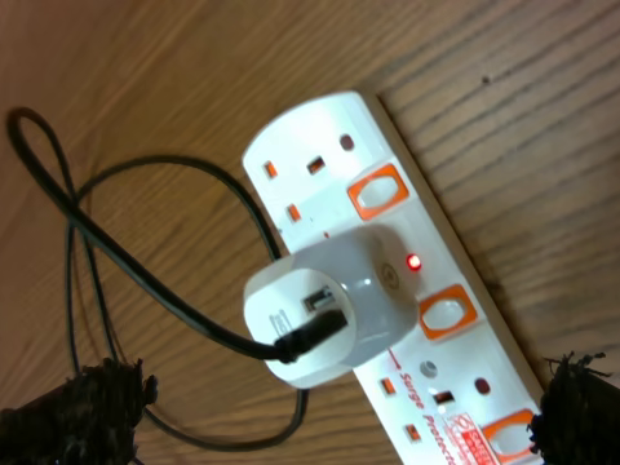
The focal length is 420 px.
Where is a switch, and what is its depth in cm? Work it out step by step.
Position in the image: (379, 193)
Opposite edges: (363, 206), (391, 178)
Apparent span = sqrt((391 - 363)**2 + (206 - 178)**2) = 40 px
Real span ~ 1.6 cm
Distance = focal length * real span / apparent span = 420 * 1.6 / 40 = 16.8 cm
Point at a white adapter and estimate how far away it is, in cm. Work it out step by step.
Position in the image: (341, 275)
Opposite edges: (307, 247), (359, 364)
Apparent span = sqrt((359 - 307)**2 + (364 - 247)**2) = 128 px
Real span ~ 4.6 cm
Distance = focal length * real span / apparent span = 420 * 4.6 / 128 = 15.1 cm
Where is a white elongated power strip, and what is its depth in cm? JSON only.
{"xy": [450, 385], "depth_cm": 16.6}
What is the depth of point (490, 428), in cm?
16.2
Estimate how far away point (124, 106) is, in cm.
26.8
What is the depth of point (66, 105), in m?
0.299
